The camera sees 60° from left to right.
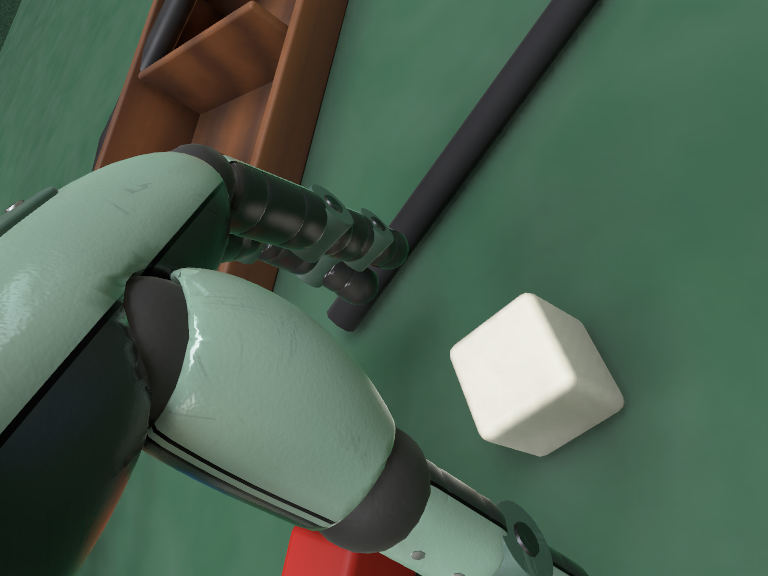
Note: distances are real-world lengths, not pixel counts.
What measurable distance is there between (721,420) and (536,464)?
47mm

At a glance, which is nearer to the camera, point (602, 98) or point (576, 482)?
point (576, 482)

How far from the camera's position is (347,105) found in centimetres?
29.6

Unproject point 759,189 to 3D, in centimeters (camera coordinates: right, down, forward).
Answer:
(8.9, -2.3, 15.5)

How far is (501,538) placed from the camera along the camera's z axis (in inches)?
4.06

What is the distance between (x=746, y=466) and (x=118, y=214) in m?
0.131

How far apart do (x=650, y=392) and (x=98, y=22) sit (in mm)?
721

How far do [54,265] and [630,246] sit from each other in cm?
14.4

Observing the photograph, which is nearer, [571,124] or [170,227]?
[170,227]

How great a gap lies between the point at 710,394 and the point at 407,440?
0.086 metres

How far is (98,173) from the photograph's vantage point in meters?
0.096

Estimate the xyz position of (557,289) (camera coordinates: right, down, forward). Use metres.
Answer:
(0.049, 0.000, 0.186)

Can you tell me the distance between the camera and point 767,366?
0.142m

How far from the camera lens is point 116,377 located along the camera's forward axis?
67mm

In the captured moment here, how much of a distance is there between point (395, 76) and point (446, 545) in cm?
22.0

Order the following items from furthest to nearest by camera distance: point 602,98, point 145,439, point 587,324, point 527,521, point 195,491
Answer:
point 195,491
point 602,98
point 587,324
point 527,521
point 145,439

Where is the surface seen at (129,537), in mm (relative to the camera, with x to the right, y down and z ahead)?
(-118, 116, 306)

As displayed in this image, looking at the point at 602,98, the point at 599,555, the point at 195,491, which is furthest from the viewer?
the point at 195,491

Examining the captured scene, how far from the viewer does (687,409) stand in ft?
0.494

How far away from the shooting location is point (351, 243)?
15.9cm

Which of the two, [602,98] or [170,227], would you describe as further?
[602,98]

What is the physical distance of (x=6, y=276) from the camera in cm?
6.8

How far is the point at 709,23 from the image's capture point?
17.9 cm
